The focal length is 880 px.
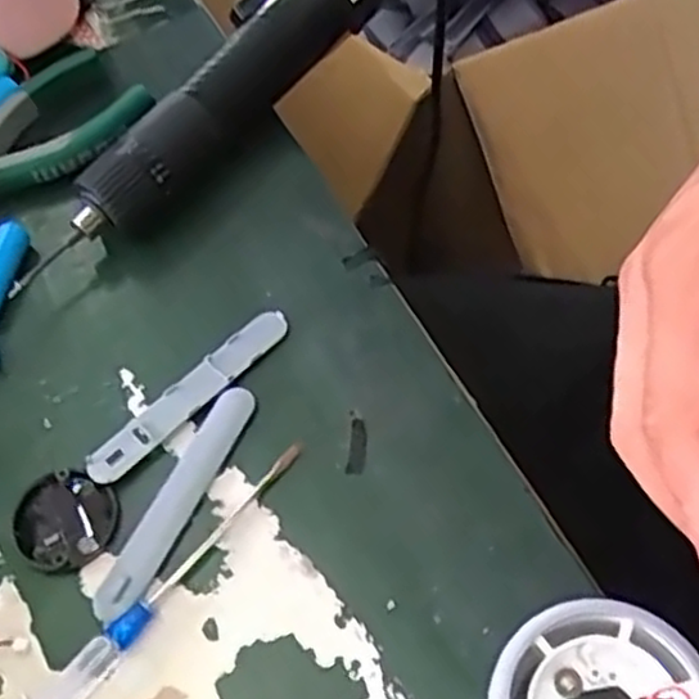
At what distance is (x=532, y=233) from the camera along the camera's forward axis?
0.625 m

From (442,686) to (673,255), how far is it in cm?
15.2

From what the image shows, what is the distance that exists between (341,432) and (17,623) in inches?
5.11

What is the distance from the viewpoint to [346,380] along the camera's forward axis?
13.48 inches

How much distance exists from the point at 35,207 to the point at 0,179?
2.0 centimetres

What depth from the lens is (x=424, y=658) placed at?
28.5cm

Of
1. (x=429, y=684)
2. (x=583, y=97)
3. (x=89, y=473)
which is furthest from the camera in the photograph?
(x=583, y=97)

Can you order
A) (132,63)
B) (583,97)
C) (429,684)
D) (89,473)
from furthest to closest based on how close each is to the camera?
(583,97) > (132,63) > (89,473) > (429,684)

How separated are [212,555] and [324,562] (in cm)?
4.0

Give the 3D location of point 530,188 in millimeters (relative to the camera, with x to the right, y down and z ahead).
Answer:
(128, -114, 617)

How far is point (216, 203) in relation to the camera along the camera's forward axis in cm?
39.5

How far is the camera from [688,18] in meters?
0.605

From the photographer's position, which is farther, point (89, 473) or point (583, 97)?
point (583, 97)

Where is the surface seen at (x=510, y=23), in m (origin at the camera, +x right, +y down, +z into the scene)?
(0.180, -0.364, 0.971)

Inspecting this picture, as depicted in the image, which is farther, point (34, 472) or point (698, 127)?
point (698, 127)

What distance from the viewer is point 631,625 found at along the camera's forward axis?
0.773 feet

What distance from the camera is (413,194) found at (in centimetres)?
61.7

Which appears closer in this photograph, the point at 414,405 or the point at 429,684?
the point at 429,684

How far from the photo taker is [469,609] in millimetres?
292

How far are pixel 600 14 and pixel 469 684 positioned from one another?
482 millimetres

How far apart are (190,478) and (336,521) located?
0.184 feet

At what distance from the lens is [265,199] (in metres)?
0.403

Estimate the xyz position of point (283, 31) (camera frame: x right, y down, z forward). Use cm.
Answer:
(-3.1, -15.0, 40.9)
